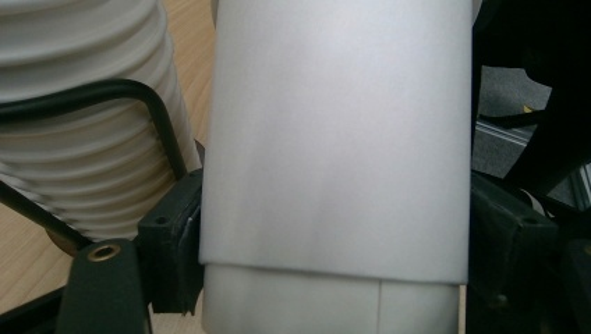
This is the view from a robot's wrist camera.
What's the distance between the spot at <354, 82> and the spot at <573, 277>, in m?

0.055 m

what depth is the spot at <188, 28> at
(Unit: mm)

330 mm

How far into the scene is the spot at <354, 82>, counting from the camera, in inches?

2.5 in

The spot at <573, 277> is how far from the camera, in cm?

5.6 cm

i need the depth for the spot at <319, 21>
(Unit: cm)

6.4 cm

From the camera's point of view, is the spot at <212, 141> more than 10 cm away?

nope

